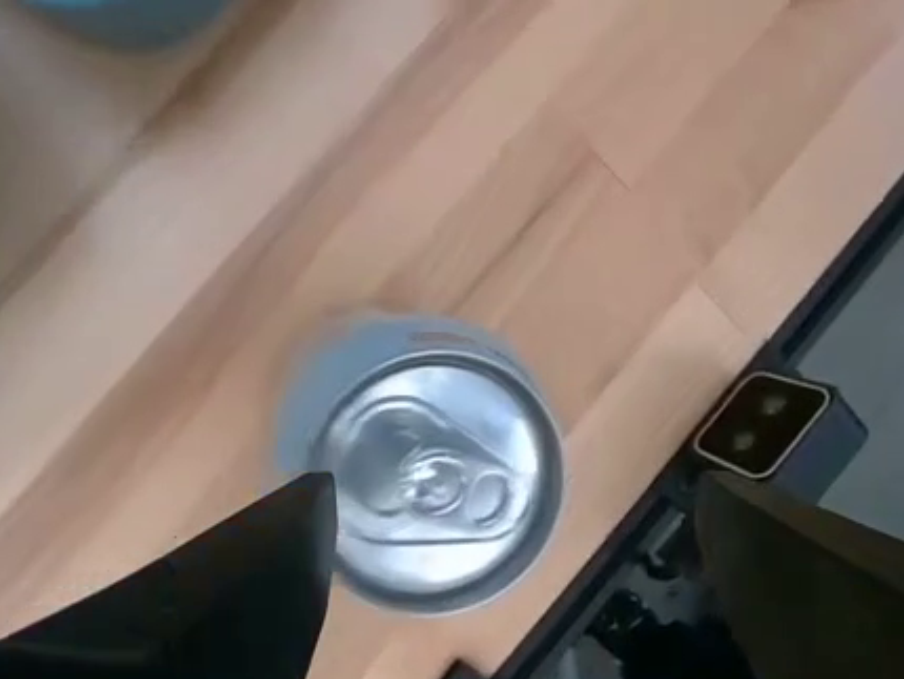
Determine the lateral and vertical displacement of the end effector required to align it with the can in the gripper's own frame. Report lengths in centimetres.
1.7 cm to the left and 0.5 cm up
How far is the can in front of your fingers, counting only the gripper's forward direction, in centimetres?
2.5 cm
